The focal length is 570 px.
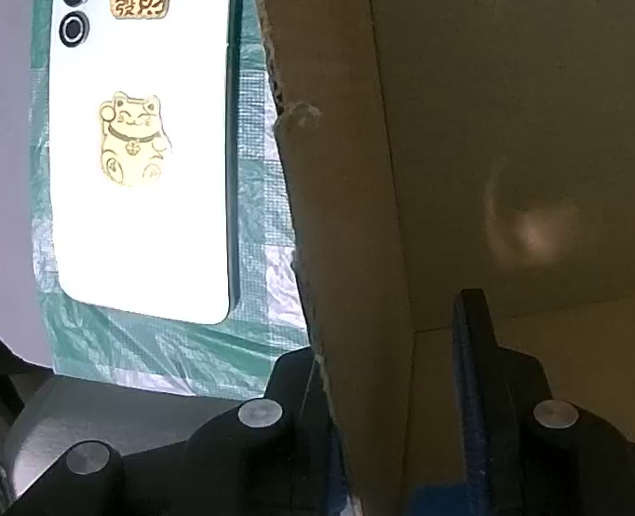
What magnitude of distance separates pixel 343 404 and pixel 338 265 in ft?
0.07

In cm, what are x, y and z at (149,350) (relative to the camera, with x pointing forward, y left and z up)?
(22.6, 6.9, -3.9)

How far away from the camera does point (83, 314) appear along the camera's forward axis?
0.746 ft

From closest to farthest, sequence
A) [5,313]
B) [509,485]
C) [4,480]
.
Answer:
1. [509,485]
2. [5,313]
3. [4,480]

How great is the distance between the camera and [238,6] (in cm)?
17.6

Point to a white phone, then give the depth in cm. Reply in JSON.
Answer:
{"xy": [143, 92], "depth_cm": 18.9}

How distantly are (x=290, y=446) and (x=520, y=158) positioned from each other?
0.415 feet

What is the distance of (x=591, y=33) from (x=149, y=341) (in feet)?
0.65

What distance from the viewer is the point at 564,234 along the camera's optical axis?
17.7 cm

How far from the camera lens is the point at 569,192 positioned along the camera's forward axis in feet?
0.57

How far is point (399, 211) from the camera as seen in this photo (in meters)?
0.18

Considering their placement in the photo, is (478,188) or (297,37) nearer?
(297,37)

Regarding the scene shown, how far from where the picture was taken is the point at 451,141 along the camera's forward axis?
175 mm

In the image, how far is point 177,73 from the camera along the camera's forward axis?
18.5 centimetres

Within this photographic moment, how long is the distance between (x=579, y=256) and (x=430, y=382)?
6.8 centimetres

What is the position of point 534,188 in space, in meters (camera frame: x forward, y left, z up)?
(0.175, -0.070, 0.021)

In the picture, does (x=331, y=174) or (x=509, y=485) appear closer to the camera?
(x=509, y=485)

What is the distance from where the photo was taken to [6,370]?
1040 mm

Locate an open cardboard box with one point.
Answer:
(315, 49)
